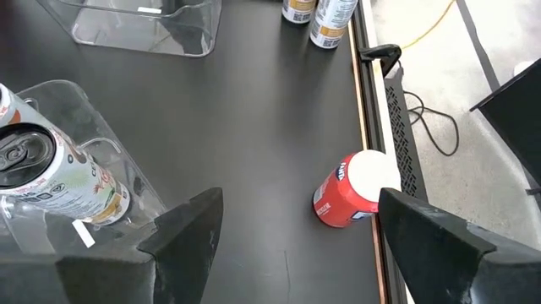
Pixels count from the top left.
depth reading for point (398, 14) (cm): 187.3
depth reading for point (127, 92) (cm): 41.4
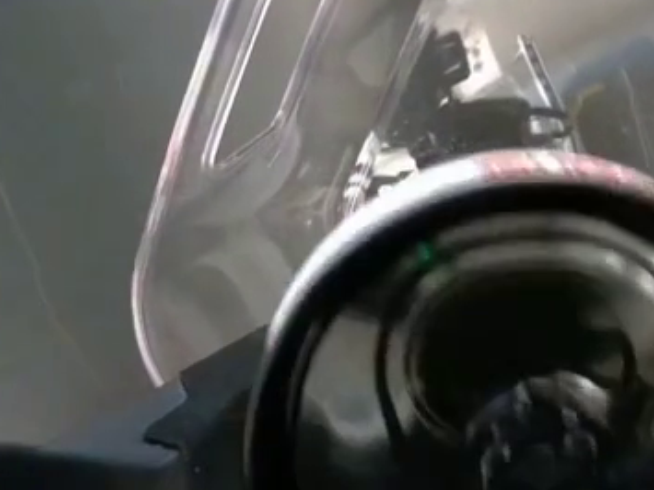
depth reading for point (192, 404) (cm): 7.1
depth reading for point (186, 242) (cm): 23.5
